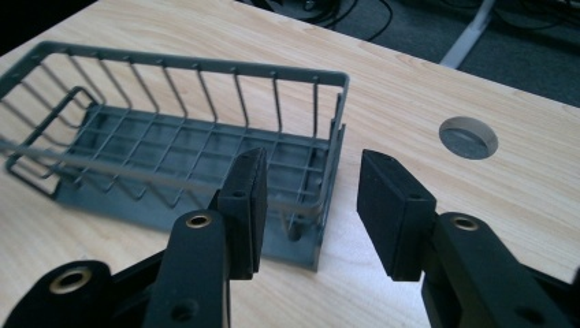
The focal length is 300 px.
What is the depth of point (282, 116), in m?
0.296
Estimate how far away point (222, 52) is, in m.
0.358
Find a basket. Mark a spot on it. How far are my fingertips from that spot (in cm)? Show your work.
Where the fingertips would meet: at (313, 181), depth ~ 11.2 cm
Basket: at (129, 123), depth ~ 25.5 cm
Forward = object depth - fingertip depth = 25.5 - 11.2 = 14.3 cm
Right of the fingertips ~ -14.7 cm
Down from the fingertips ~ -4.1 cm
Total distance = sqrt(forward**2 + right**2 + down**2) = sqrt(14.3**2 + (-14.7)**2 + (-4.1)**2) = 20.9 cm
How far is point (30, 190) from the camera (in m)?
0.270
